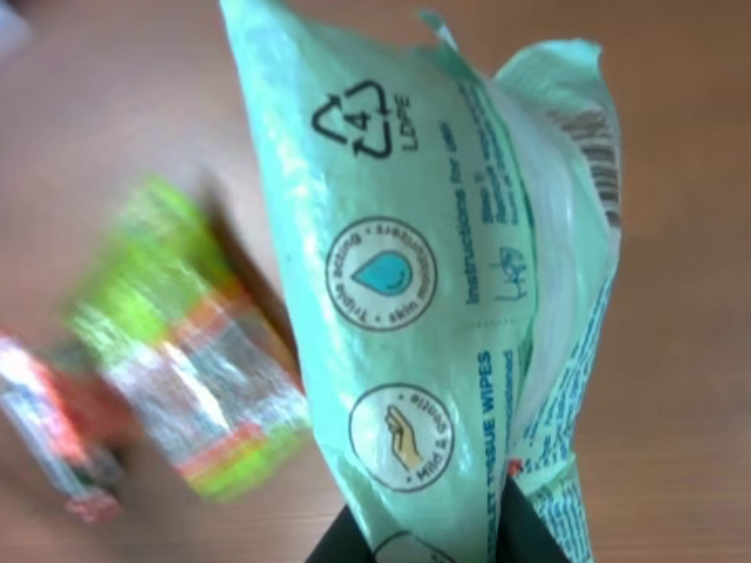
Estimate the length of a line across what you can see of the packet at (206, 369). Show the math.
Physical size: about 19.2 cm
Endpoints: (112, 234), (274, 467)
Apparent size = sqrt((274 - 112)^2 + (467 - 234)^2) = 284 px
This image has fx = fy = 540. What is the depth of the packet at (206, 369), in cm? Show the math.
Depth = focal length * physical size / apparent size = 540 * 19.2 / 284 = 36.5 cm
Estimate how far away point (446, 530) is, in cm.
6.8
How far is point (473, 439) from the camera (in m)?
0.068
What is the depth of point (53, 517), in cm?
45.4
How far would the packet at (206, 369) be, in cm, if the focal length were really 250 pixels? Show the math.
Depth = focal length * physical size / apparent size = 250 * 19.2 / 284 = 16.9 cm
